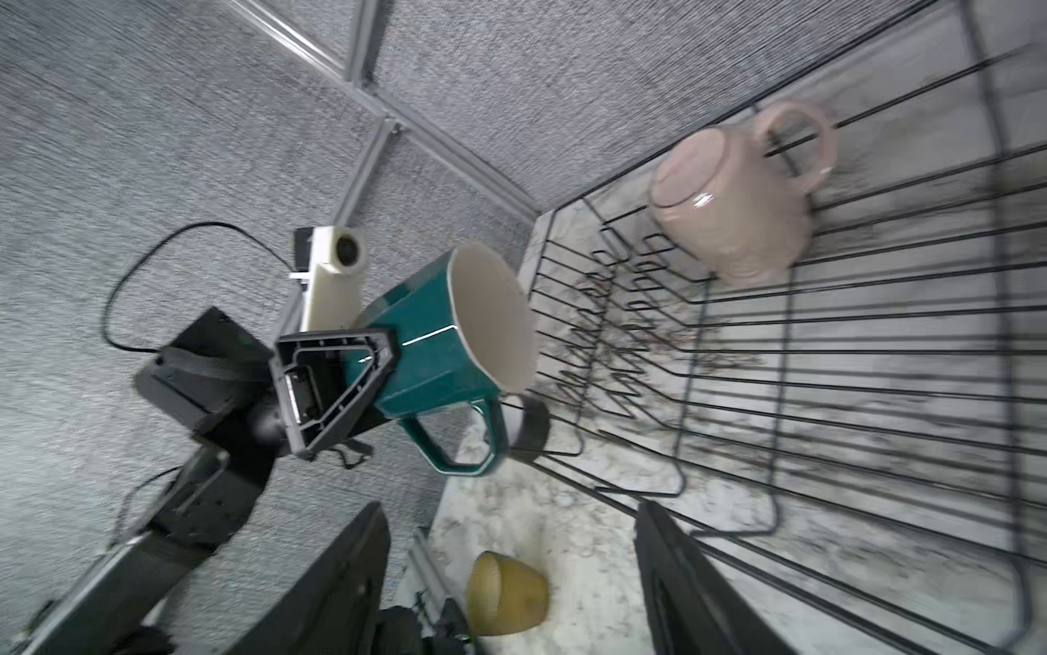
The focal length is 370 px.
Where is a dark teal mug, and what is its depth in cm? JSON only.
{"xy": [456, 312], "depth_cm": 18.3}
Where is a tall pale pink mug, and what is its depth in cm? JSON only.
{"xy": [728, 208], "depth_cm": 28.5}
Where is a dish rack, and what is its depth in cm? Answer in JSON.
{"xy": [841, 397], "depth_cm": 28.0}
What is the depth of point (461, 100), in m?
0.73
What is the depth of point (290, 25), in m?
0.70
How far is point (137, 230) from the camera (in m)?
0.59
